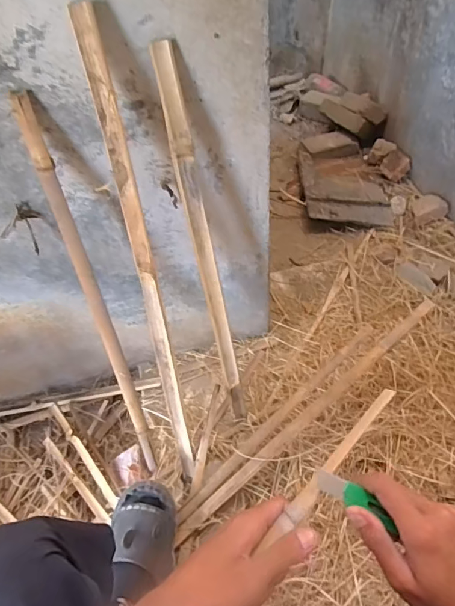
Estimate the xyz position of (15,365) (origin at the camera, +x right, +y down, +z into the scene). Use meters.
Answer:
(-0.511, 0.150, 1.034)

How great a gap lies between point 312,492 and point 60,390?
0.910 m

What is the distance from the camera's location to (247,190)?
790 millimetres

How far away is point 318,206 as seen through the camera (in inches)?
55.32

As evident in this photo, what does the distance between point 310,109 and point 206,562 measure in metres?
1.855

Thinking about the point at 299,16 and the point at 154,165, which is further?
the point at 299,16

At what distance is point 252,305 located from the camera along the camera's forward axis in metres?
1.059

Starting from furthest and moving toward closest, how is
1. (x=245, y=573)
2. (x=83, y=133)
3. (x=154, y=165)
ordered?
(x=154, y=165), (x=83, y=133), (x=245, y=573)

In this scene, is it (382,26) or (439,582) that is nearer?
(439,582)

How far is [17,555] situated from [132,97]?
22.78 inches

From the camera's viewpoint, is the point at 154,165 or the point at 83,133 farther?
the point at 154,165

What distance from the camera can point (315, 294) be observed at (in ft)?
4.074

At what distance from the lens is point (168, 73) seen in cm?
59.0

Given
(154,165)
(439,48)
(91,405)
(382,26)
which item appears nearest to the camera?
(154,165)

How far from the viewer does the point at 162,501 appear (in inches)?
31.60

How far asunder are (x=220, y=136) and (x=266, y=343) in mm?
585

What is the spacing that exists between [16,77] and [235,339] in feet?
2.502

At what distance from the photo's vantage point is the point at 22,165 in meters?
0.658

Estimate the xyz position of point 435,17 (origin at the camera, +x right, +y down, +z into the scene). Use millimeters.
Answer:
(615, -845, 1267)

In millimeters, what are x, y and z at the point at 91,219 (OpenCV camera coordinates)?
(-238, -147, 753)

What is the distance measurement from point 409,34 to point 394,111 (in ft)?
0.837

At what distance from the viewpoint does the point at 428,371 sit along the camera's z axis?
104.5 cm

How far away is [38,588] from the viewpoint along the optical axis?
0.390m
